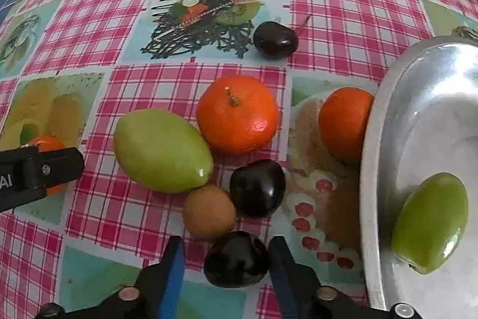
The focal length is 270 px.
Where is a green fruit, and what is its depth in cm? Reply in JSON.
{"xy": [158, 147], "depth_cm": 11.7}
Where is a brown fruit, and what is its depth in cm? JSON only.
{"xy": [209, 209], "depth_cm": 11.9}
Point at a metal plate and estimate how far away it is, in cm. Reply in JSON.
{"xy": [417, 130], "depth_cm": 13.1}
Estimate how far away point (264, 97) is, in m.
0.12
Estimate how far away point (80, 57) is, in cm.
18.9
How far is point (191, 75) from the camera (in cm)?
16.5
